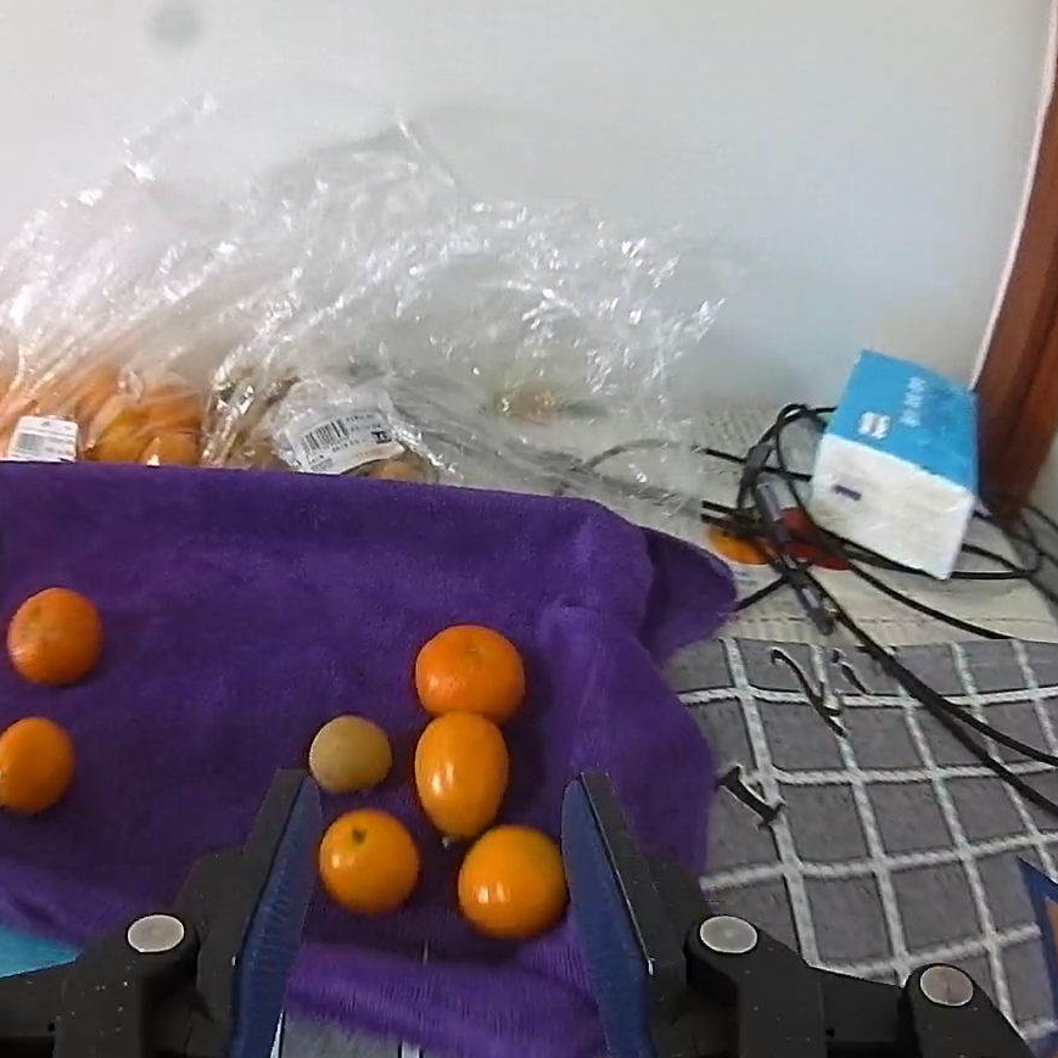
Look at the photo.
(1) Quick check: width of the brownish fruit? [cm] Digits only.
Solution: 2.8
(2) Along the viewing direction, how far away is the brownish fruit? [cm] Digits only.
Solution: 24.4
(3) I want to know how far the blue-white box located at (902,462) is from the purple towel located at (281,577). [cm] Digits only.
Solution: 30.4
